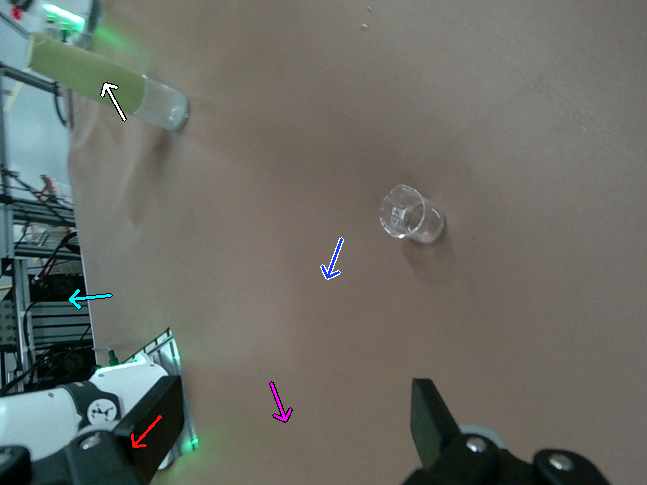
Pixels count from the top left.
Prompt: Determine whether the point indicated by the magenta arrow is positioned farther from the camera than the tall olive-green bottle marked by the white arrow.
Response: no

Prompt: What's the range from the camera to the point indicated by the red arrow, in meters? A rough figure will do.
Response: 0.12 metres

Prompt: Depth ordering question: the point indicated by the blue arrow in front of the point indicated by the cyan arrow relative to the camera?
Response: yes

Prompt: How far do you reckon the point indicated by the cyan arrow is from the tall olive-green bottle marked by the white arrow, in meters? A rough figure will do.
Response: 1.22 metres

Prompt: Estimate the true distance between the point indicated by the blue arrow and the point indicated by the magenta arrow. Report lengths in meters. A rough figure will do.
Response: 0.19 metres

